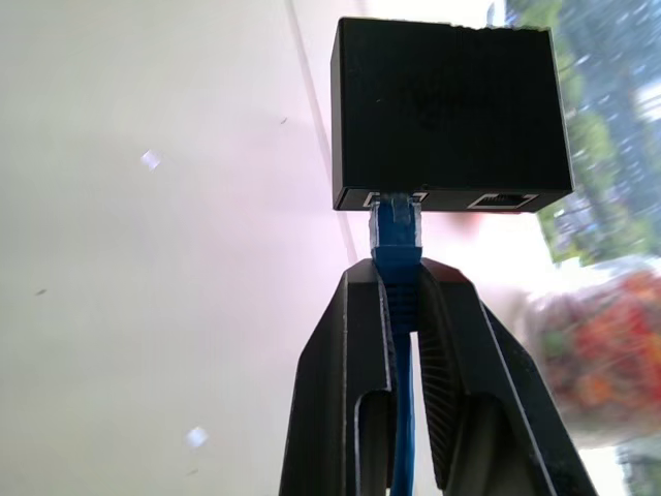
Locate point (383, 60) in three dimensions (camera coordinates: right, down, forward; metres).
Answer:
(0.014, -0.044, 0.095)

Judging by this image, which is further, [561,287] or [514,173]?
[561,287]

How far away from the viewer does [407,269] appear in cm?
9.3

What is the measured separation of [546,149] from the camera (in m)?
0.095

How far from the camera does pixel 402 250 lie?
9.3cm

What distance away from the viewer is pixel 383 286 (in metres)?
0.086

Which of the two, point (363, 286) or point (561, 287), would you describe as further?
point (561, 287)

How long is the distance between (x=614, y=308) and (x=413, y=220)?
0.318 meters

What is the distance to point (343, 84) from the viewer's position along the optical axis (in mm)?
93

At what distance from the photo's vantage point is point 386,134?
9.3 centimetres

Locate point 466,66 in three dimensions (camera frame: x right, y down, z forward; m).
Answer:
(0.034, -0.043, 0.096)

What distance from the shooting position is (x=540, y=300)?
0.369 metres

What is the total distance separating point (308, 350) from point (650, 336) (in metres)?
0.347

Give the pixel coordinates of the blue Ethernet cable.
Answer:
[398, 243]

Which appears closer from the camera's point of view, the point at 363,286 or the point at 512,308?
the point at 363,286

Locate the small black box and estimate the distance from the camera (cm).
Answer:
(449,109), 9.5 cm

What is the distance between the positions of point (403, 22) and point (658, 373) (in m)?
0.344

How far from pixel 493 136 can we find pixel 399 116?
0.90 inches

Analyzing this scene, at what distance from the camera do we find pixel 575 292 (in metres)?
0.353
